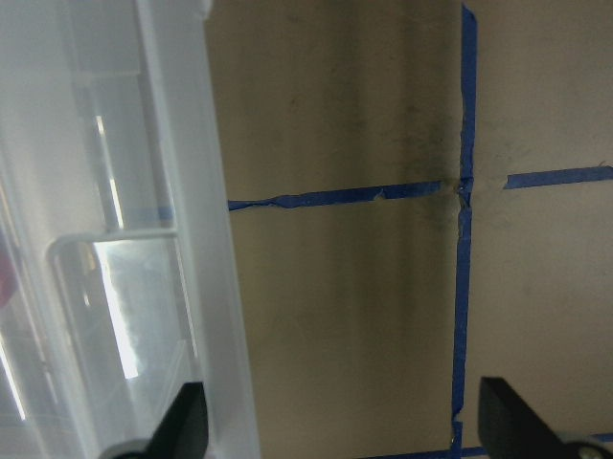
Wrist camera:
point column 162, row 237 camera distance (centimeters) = 30.6
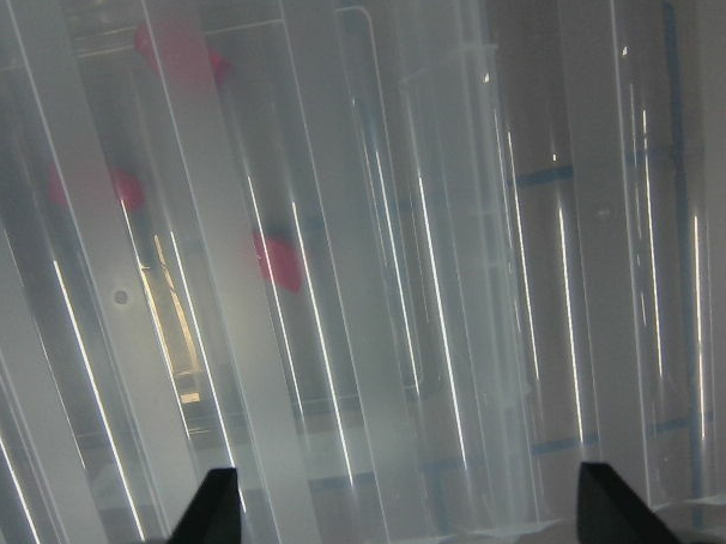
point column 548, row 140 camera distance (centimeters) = 43.4
